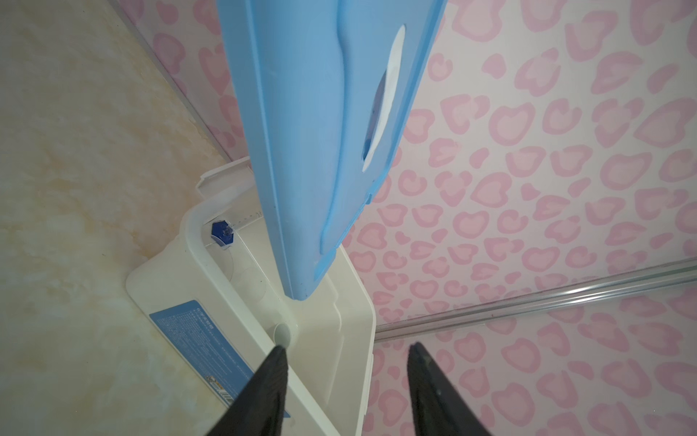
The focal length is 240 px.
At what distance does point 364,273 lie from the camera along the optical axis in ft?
2.113

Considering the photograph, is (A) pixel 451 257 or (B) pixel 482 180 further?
(A) pixel 451 257

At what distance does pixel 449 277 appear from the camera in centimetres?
60.9

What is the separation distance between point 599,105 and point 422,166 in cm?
28.8

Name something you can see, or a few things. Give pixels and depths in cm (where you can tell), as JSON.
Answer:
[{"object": "small white cup", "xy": [282, 334], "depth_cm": 43.2}, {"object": "blue lid", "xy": [321, 113]}, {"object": "blue-based cylinder", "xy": [222, 233], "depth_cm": 42.5}, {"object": "white bin", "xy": [196, 264], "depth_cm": 20.1}]

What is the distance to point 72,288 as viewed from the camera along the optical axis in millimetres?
254

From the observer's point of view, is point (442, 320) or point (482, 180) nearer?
point (482, 180)

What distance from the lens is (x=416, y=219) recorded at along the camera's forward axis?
54.7 centimetres

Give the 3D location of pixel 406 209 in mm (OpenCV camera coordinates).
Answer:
(132, -18, 539)

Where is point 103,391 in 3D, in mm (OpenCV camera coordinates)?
(-250, 165, 250)

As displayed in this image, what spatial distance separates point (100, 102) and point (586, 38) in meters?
0.696

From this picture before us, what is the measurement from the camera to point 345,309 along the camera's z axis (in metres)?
0.477

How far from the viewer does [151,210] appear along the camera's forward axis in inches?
13.44

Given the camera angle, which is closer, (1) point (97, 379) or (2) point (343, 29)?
(2) point (343, 29)

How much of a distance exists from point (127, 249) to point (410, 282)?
564mm

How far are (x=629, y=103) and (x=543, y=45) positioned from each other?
0.562 feet

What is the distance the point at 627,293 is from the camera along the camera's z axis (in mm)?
513

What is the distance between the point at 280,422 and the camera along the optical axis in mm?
83
